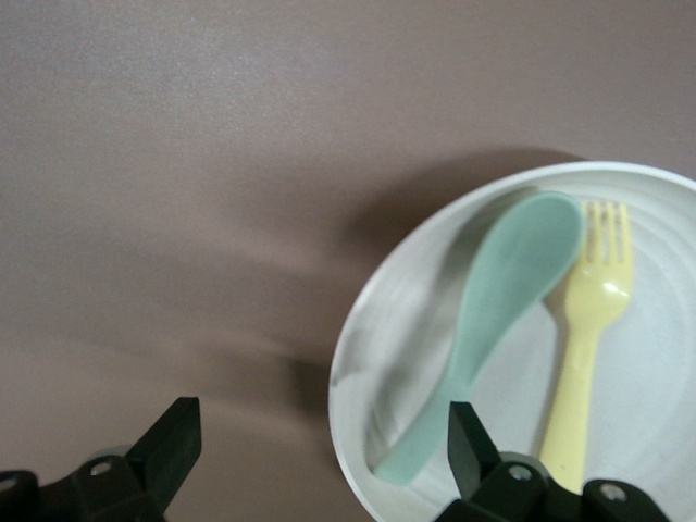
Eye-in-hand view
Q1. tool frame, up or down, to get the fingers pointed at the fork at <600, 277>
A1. up

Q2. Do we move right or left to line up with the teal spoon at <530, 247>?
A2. right

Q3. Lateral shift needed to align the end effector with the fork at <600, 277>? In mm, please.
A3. 116 to the right

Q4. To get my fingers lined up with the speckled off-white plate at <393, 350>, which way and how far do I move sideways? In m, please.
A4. 0.030 to the right

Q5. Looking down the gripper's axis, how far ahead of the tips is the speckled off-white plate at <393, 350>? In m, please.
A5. 0.036

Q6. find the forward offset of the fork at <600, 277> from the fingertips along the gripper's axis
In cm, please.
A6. 1.8

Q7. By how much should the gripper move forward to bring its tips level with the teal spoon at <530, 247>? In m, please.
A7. 0.011

